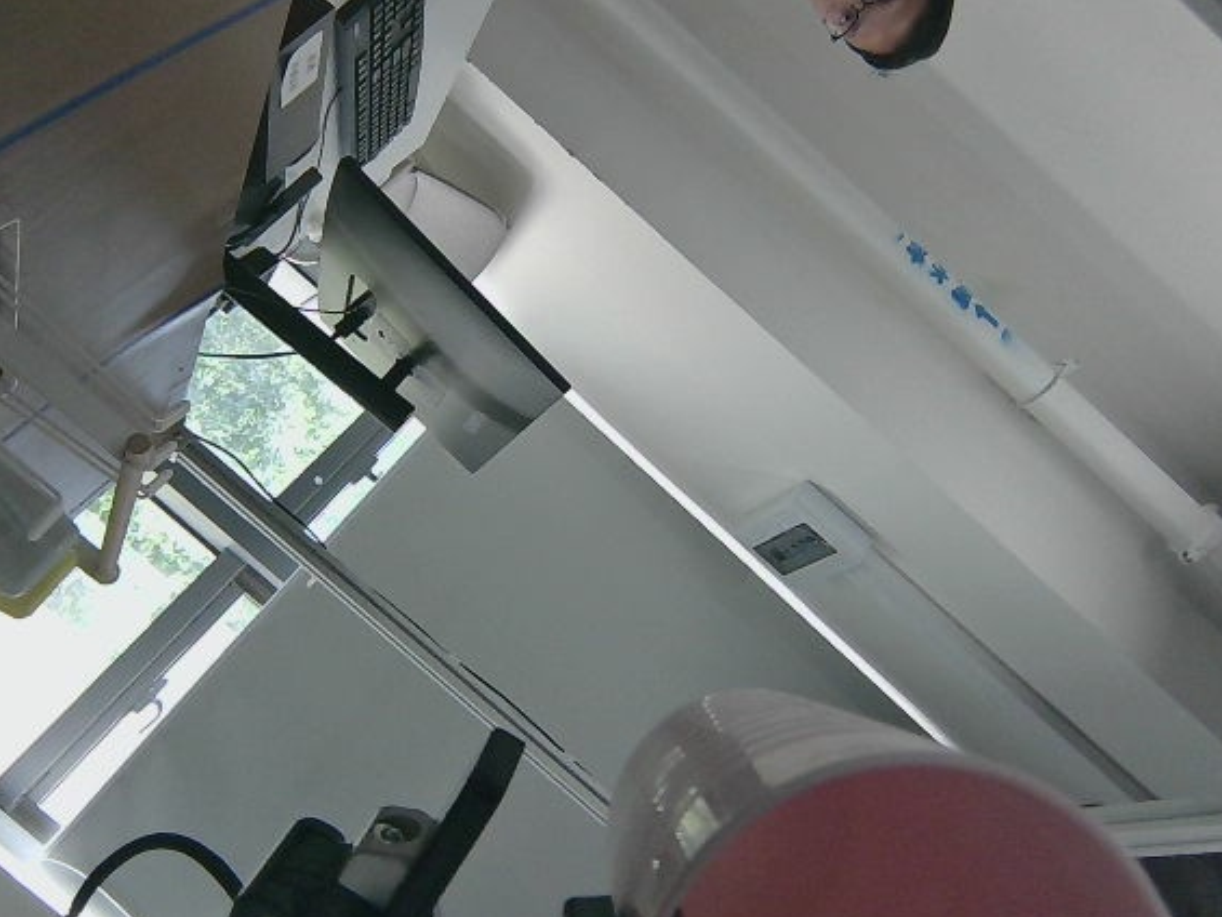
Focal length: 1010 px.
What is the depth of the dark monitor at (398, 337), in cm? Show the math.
Actual size: about 31.1 cm
Edge pixels: (320, 256), (503, 446)
Apparent size = sqrt((503 - 320)^2 + (446 - 256)^2) = 264 px
Depth = focal length * actual size / apparent size = 1010 * 31.1 / 264 = 119.0 cm
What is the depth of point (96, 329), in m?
0.872
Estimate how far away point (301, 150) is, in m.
1.085
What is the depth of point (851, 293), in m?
2.450
